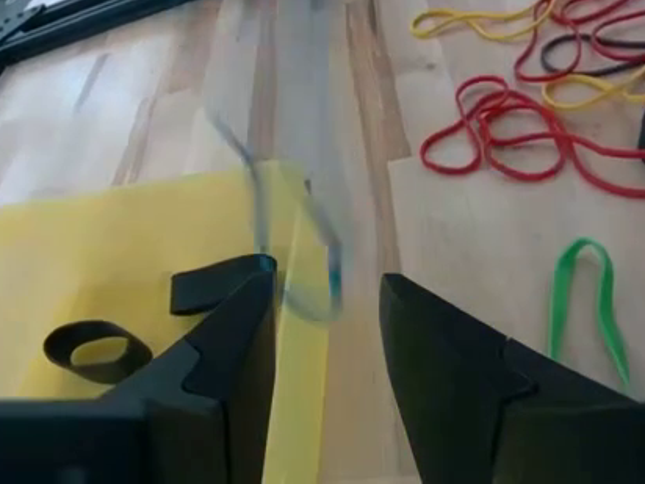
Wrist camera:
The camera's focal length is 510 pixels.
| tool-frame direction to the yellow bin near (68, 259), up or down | down |
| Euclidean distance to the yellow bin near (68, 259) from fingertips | 21.4 centimeters |
